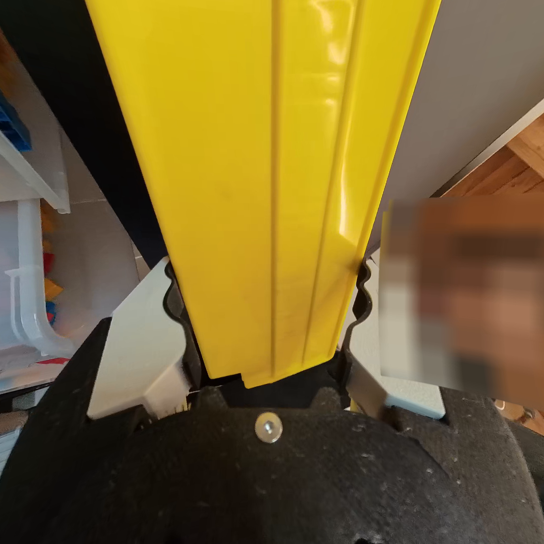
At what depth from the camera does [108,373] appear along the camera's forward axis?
6.5cm

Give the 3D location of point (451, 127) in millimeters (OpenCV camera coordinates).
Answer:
(399, -320, 507)

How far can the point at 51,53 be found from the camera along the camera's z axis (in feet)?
0.461

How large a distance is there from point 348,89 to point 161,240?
28.3 centimetres

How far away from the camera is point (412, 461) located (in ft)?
0.148

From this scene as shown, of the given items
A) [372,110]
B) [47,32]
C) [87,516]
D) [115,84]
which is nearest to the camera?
[87,516]

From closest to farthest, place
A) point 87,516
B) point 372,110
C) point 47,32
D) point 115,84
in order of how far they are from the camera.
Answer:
point 87,516
point 115,84
point 372,110
point 47,32

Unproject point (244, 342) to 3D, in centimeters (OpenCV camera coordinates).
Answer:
(-1.8, 4.8, 15.4)

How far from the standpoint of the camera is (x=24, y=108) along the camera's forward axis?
29.5 centimetres

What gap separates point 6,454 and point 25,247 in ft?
4.405

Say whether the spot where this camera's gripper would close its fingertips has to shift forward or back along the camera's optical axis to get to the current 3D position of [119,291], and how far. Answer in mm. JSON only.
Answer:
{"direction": "forward", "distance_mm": 419}

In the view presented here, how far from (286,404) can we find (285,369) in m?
0.075

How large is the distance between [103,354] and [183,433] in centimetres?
4.0

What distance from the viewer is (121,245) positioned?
24.37 inches

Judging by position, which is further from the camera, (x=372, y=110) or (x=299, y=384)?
(x=299, y=384)

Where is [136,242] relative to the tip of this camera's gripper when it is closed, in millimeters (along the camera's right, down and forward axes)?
(-179, -25, 148)

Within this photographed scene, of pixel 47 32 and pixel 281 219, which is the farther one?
pixel 47 32

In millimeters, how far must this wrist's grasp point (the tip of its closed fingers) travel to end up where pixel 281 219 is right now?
47

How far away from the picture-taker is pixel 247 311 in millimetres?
138

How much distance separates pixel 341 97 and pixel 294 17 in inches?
1.05

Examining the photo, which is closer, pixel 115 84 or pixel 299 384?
pixel 115 84

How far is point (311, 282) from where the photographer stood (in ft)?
0.448

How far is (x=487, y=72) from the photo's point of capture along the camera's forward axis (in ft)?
1.416

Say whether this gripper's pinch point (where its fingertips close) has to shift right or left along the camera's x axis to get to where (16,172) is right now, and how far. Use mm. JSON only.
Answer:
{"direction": "left", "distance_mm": 260}

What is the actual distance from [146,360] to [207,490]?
0.129 ft

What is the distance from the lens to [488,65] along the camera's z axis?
1.399ft

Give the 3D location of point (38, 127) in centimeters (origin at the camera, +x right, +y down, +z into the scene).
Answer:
(-31.6, -19.4, 30.8)
